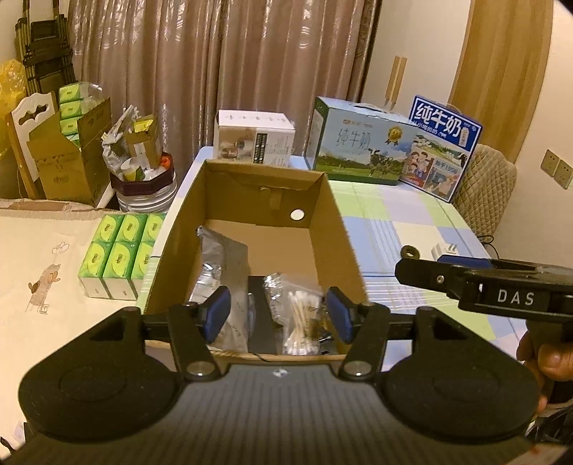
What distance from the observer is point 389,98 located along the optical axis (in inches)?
41.79

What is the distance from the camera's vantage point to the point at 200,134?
1544mm

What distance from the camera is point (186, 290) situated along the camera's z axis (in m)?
0.36

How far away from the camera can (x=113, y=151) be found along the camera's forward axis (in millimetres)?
920

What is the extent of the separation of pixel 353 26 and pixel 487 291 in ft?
5.12

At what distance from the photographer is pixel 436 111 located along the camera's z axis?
0.63m

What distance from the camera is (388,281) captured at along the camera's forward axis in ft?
1.50

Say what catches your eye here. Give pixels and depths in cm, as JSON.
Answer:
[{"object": "silver foil pouch", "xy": [222, 265], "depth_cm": 29.8}, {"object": "cardboard box", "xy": [337, 229], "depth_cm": 37.1}]

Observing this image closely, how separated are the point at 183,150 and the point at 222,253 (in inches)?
59.40

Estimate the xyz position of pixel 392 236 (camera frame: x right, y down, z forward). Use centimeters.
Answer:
(25.4, 2.2, 56.4)

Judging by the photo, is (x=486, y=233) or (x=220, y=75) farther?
(x=220, y=75)

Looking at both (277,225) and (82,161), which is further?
(82,161)

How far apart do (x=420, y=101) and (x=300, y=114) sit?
0.96m

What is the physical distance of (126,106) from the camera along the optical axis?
4.427ft

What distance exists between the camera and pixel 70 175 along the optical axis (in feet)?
2.71

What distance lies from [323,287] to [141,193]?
3.045 feet

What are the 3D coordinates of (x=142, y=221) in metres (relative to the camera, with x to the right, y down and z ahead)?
(-0.417, -0.019, 0.742)

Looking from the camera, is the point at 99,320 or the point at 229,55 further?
the point at 229,55
